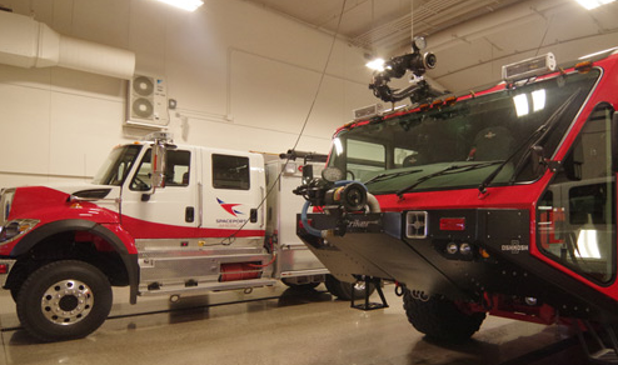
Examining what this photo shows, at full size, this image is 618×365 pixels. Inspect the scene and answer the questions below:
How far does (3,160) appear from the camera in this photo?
8610mm

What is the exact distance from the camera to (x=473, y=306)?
11.4ft

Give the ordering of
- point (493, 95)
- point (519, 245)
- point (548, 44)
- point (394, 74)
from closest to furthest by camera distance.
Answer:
point (519, 245), point (493, 95), point (394, 74), point (548, 44)

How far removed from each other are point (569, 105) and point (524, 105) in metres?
0.34

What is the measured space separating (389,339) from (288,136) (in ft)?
26.6

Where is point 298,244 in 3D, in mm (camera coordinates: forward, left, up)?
(6543, 147, -926)

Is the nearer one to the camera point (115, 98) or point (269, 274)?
point (269, 274)

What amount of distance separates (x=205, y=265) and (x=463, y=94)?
13.0 feet

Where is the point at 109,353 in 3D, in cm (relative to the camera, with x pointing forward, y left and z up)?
(443, 195, -168)

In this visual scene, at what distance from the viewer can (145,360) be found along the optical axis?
4157mm

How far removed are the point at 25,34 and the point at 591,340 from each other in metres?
9.84

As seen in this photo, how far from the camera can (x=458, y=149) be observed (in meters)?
3.12

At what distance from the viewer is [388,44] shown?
42.0ft

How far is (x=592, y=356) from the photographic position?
242 cm

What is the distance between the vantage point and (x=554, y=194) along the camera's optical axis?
2303 millimetres

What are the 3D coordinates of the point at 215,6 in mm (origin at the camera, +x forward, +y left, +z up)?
(10869, 2212, 4222)

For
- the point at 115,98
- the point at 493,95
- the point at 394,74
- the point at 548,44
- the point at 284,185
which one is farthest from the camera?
the point at 548,44

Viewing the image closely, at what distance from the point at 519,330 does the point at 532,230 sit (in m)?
3.32

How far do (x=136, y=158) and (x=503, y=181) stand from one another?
4.51 metres

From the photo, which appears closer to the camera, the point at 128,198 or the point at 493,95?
the point at 493,95

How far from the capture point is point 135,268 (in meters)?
5.27

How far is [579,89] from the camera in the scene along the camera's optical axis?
2479 mm

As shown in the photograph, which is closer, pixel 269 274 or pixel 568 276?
pixel 568 276
